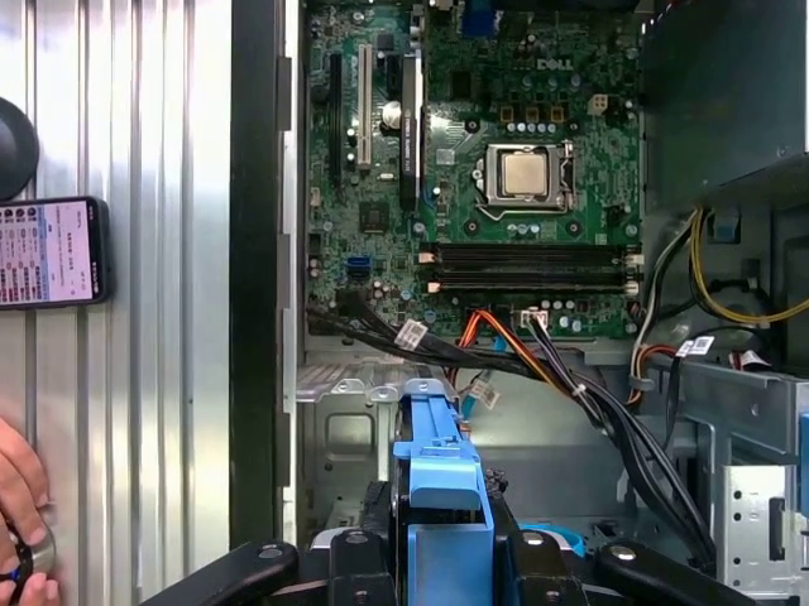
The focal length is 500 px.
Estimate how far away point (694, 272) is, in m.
0.343
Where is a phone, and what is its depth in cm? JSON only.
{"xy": [54, 239], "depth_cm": 36.3}
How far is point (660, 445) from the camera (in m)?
0.293
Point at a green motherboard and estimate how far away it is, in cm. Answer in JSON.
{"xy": [523, 157], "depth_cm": 36.1}
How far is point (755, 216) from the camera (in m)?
0.378
